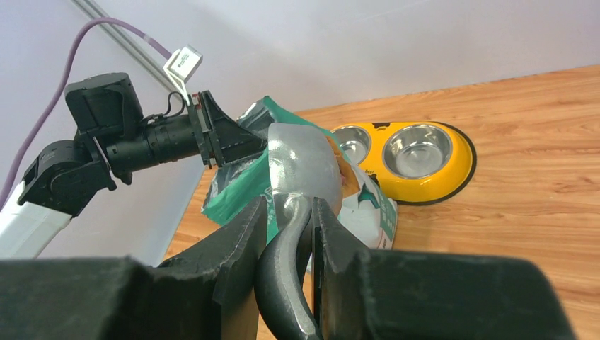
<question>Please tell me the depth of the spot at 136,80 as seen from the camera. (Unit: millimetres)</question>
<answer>Estimated at 922 millimetres.</answer>
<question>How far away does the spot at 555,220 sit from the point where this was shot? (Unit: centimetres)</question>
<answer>Close to 48.8 centimetres.</answer>
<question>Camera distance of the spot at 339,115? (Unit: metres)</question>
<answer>About 0.867 metres.</answer>
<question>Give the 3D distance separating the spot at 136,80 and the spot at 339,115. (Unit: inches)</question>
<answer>Somewhere around 24.6 inches.</answer>
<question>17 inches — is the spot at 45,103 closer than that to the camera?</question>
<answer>No.</answer>
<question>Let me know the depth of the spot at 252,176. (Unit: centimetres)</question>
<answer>Maybe 36.0 centimetres.</answer>
